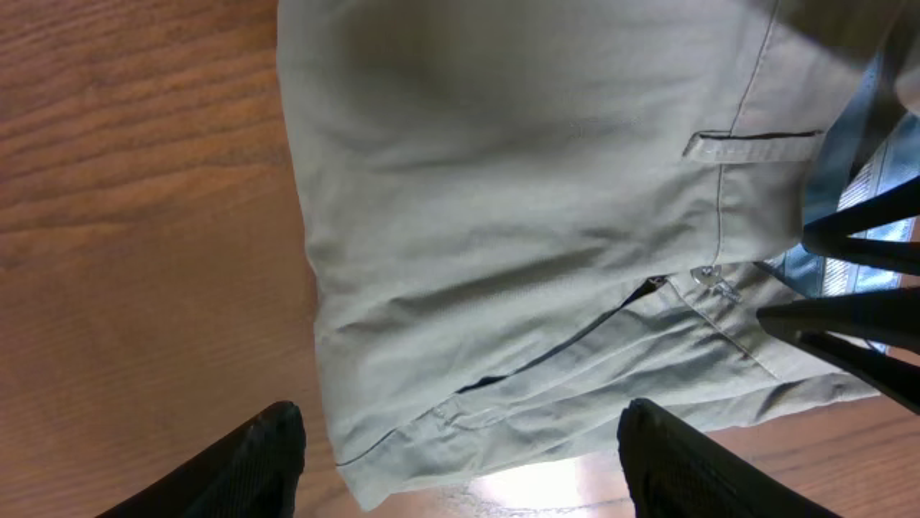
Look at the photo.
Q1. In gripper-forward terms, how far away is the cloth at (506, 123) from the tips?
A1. roughly 110mm

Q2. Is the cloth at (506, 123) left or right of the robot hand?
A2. right

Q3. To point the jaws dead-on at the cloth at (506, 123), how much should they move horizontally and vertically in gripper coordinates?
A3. 17mm right, 41mm up

